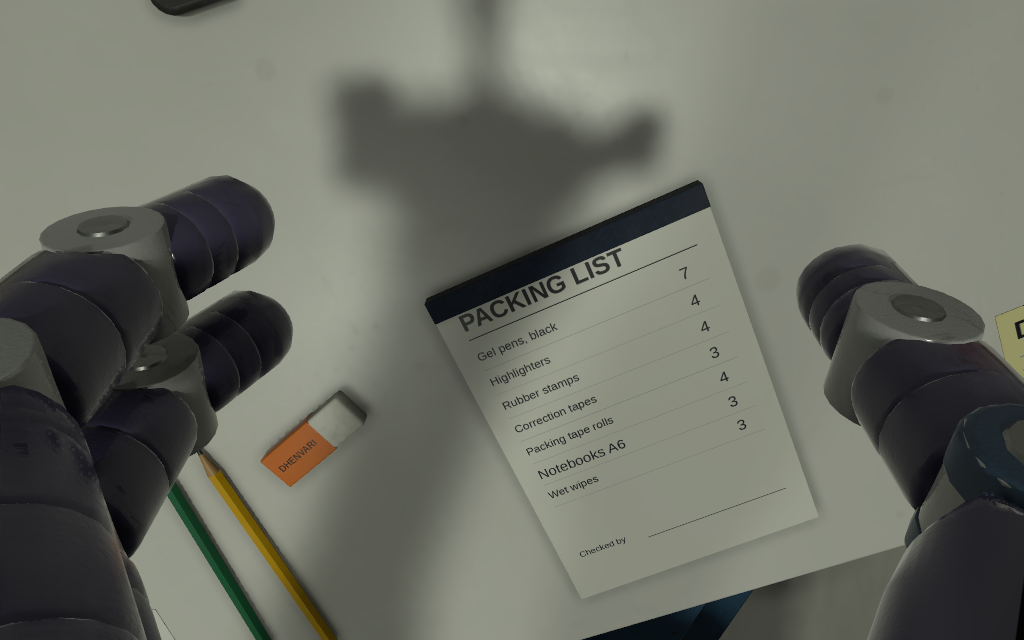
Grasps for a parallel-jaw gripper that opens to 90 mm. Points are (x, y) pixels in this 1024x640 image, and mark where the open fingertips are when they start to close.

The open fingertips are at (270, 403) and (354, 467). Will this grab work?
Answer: Yes

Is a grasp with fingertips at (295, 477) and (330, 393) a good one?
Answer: No

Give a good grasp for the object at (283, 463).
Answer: [[285, 407], [345, 460]]

